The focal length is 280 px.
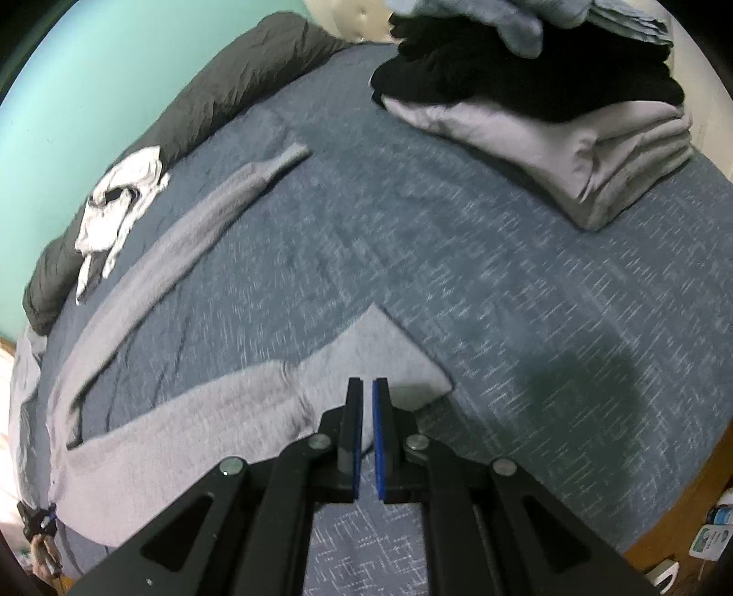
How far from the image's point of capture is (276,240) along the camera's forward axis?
299 mm

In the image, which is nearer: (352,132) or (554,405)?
(554,405)

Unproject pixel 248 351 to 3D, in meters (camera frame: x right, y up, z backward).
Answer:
(-0.106, -0.033, -0.238)

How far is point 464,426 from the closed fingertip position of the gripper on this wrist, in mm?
60

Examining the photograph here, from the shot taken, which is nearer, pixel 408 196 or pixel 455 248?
pixel 455 248

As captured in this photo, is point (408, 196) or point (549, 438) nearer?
point (549, 438)

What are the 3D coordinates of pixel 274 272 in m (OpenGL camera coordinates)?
(-0.092, 0.043, -0.274)

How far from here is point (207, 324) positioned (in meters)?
0.29

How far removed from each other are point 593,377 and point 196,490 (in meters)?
0.18

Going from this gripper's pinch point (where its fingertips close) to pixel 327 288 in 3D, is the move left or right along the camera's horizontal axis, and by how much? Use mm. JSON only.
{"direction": "left", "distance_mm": 32}

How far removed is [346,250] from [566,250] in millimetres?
179

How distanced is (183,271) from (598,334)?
0.47 metres

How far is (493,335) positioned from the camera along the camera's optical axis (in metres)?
0.16

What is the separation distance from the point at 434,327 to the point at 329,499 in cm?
13.0

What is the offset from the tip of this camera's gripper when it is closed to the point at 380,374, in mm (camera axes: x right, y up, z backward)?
(8, -1, -45)

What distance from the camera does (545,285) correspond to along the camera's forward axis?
153 mm

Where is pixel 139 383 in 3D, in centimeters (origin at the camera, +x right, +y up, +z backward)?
(-32.4, -9.8, -29.9)

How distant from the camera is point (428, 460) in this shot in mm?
69

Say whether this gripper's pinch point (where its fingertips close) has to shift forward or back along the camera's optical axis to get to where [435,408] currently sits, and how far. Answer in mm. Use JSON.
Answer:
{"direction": "forward", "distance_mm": 23}

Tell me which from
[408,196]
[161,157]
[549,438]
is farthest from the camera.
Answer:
[161,157]

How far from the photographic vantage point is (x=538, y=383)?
0.431 feet

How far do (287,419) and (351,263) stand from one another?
133 mm

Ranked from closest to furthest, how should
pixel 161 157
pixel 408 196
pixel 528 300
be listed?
1. pixel 528 300
2. pixel 408 196
3. pixel 161 157

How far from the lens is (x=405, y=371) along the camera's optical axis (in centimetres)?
16.9

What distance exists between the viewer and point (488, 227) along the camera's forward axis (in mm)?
191

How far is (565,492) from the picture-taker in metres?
0.10

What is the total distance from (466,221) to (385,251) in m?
0.07
